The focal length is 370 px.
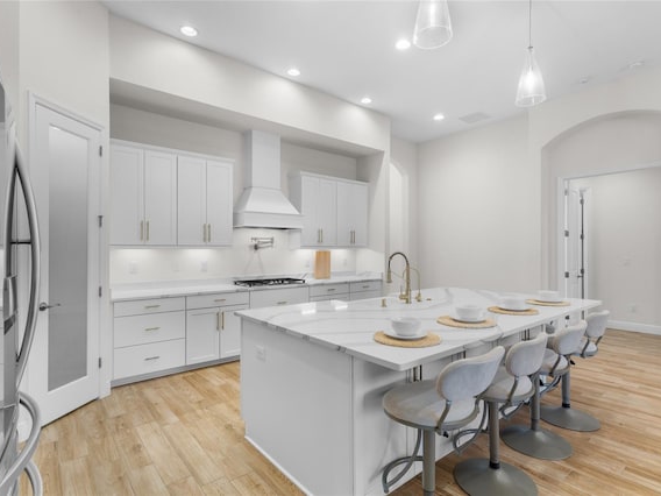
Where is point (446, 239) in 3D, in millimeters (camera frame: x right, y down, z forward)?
(2082, -157, 6534)

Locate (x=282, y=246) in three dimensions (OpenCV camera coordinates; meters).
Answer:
(-0.68, -0.03, 5.23)

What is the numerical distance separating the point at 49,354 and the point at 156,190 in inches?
71.0

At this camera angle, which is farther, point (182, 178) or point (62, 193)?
point (182, 178)

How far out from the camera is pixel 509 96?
4.86 metres

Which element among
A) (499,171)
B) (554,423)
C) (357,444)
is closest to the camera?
(357,444)

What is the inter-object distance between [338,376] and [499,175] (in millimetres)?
5110

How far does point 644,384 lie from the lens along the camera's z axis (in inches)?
137

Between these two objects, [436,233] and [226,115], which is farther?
[436,233]

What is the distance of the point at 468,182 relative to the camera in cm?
620

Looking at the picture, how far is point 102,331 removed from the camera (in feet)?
10.8

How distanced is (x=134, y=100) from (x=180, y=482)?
3.52 m

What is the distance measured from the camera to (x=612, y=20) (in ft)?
10.7

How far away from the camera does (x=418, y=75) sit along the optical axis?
14.2 ft

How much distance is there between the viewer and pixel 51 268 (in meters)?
2.83

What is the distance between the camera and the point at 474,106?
523 cm

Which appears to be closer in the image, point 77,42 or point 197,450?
point 197,450

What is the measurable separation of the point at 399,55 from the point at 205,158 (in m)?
2.43

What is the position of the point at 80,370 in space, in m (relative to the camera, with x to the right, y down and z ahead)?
(-2.06, 1.01, 3.07)

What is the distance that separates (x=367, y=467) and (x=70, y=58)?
3.60 metres

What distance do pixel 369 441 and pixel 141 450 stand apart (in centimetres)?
161

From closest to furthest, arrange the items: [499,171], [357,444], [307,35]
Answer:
[357,444] < [307,35] < [499,171]

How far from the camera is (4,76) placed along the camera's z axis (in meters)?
2.49
